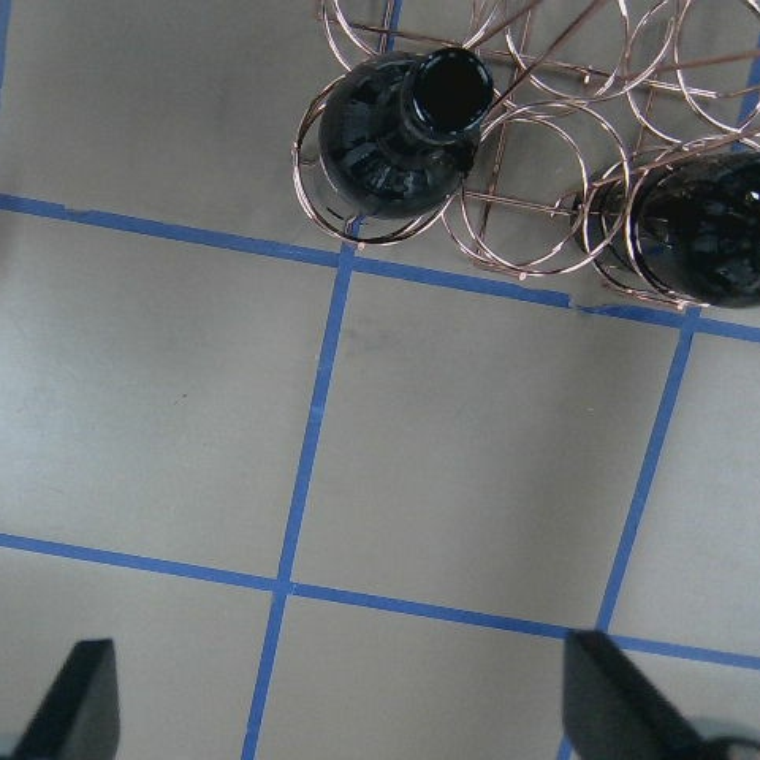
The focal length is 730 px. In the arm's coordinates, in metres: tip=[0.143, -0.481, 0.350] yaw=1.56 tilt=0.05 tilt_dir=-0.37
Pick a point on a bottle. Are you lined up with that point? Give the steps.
Bottle: pixel (377, 146)
Where the gripper would land: (308, 393)
Error right in the image: about 0.027 m
Error up in the image: about 0.133 m
Image right, in the arm's axes = (cos(yaw), sin(yaw)) = (cos(1.56), sin(1.56)) = (0.011, 1.000)
Image up, in the arm's axes = (-sin(yaw), cos(yaw)) = (-1.000, 0.011)
Move = error right * image right + error up * image up = 0.027 * (0.011, 1.000) + 0.133 * (-1.000, 0.011) = (-0.133, 0.028) m
New position = tip + move = (0.143, -0.481) + (-0.133, 0.028) = (0.010, -0.453) m
Distance to move = sqrt((-0.133)^2 + 0.028^2) = 0.136 m
Lined up (within 0.02 m)? 0.136 >= 0.02, so no
